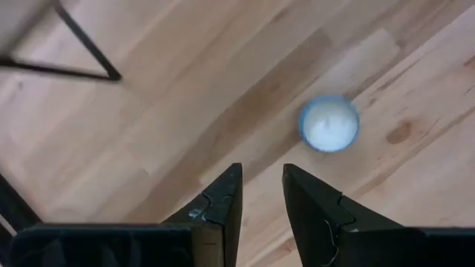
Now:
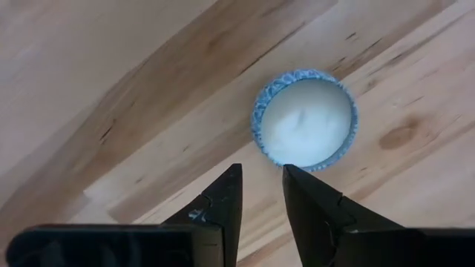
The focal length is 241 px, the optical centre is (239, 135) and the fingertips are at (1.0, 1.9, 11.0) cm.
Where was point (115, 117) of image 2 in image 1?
[219, 133]
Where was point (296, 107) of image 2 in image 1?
[323, 118]
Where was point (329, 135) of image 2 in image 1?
[345, 133]
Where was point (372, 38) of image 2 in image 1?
[366, 76]
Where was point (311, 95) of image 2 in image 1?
[331, 110]
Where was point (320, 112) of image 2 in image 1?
[337, 119]
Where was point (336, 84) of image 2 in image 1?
[344, 102]
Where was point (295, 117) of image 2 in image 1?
[323, 123]
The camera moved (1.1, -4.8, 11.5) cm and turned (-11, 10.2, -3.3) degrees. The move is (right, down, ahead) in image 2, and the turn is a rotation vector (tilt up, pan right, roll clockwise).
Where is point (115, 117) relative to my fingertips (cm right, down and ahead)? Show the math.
Match in image 1: (219, 133)
Lens distortion: small
Without the rotation = (219, 133) rotated by (11, -10.2, 3.3) degrees = (175, 83)
Shift in x = 175 - 115 = 60 px
Pixels from centre = 175 - 239 = -64 px
Depth = (focal length * move right - pixels from centre * move ahead) / shift = (241 * 1.1 - (-64) * 11.5) / 60 = (265.1 - (-736)) / 60 = 1001.1 / 60 = 16.7 cm
Right of the camera = (x - centre x) * depth / focal length = (115 - 239) * 16.7 / 241 = -8.6 cm
Down from the camera = (y - centre y) * depth / focal length = (117 - 135) * 16.7 / 241 = -1.2 cm
From the fingertips = (right, down, depth) - fingertips = (-8.6, -1.2, 16.7) - (1.0, 1.9, 11.0) = (-9.6, -3.1, 5.7) cm
If I closed now, would that point be between the fingertips? no
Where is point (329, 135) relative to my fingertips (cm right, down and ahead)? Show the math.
Match in image 1: (345, 133)
Lens distortion: small
Without the rotation = (345, 133) rotated by (11, -10.2, 3.3) degrees = (300, 92)
Shift in y = 92 - 135 = -43 px
Pixels from centre = 92 - 135 = -43 px
Depth = (focal length * move down - pixels from centre * move ahead) / shift = (241 * (-4.8) - (-43) * 11.5) / (-43) = (-1156.8 - (-494.5)) / (-43) = -662.3 / (-43) = 15.4 cm
Right of the camera = (x - centre x) * depth / focal length = (329 - 239) * 15.4 / 241 = 5.8 cm
Down from the camera = (y - centre y) * depth / focal length = (135 - 135) * 15.4 / 241 = 0.0 cm
From the fingertips = (right, down, depth) - fingertips = (5.8, 0.0, 15.4) - (1.0, 1.9, 11.0) = (4.8, -1.9, 4.4) cm
If I closed now, would that point be between the fingertips? no
